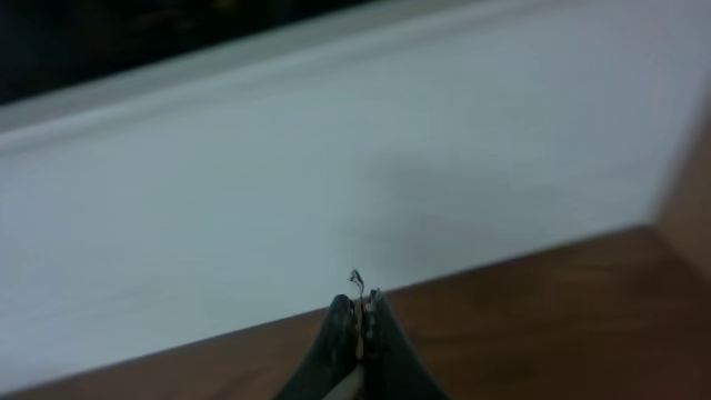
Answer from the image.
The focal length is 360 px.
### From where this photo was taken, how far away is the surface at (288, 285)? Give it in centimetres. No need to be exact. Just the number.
48

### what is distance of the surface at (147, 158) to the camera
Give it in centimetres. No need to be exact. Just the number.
33

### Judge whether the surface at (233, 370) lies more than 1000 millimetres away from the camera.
no

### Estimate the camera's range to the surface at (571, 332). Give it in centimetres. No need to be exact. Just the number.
45

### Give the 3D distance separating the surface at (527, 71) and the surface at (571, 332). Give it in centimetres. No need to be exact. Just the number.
33

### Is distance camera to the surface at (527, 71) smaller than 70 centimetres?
yes

